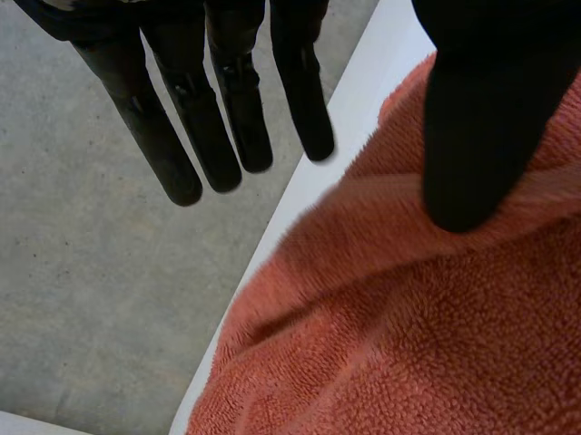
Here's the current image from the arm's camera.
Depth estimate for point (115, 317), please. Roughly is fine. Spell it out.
four hundred fifty-five millimetres

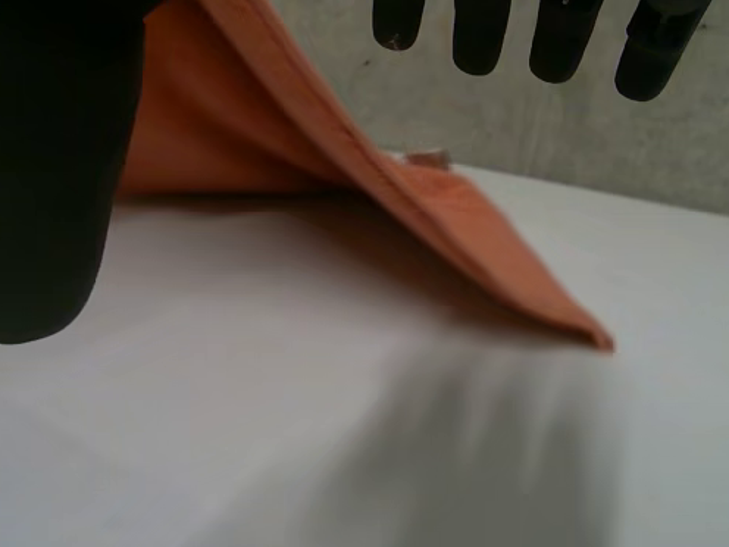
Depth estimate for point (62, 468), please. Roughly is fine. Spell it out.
one hundred ninety-nine millimetres

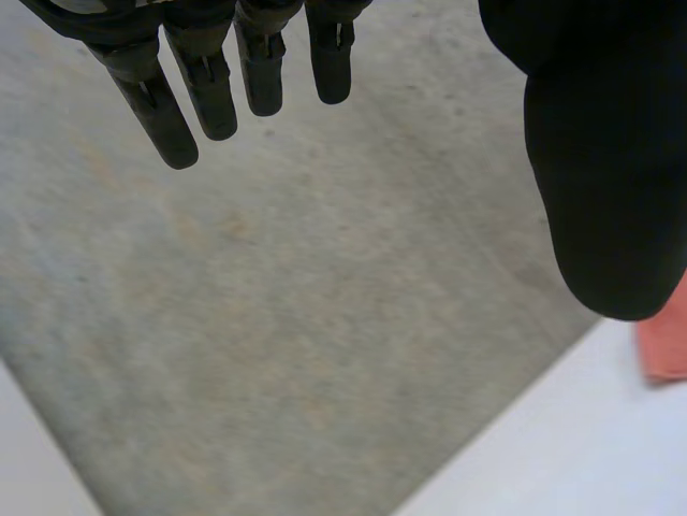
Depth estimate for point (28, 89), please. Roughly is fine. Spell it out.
five hundred seventy-two millimetres

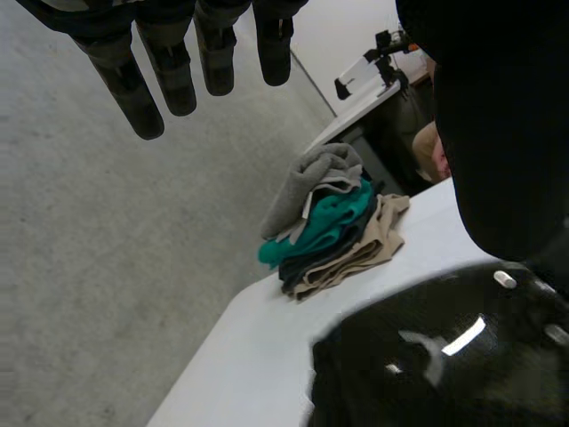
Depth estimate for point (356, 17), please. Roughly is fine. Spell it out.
two thousand two hundred sixty-seven millimetres

